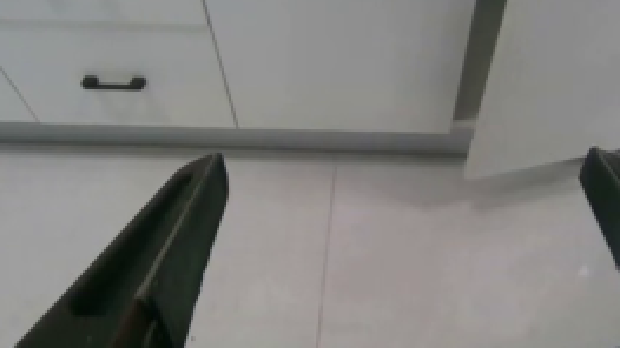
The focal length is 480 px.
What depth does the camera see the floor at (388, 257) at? Roughly 82.5 cm
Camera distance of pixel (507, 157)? Roughly 84.2 cm
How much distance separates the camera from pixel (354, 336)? Roughly 73.9 cm
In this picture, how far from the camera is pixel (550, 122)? Roughly 77.9 cm
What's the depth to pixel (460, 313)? Roughly 74.7 cm
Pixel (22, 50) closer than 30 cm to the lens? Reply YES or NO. NO
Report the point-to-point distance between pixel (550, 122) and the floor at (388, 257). Roughly 36.4 cm
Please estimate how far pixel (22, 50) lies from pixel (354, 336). Roughly 69.9 cm
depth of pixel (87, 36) Roughly 79.1 cm
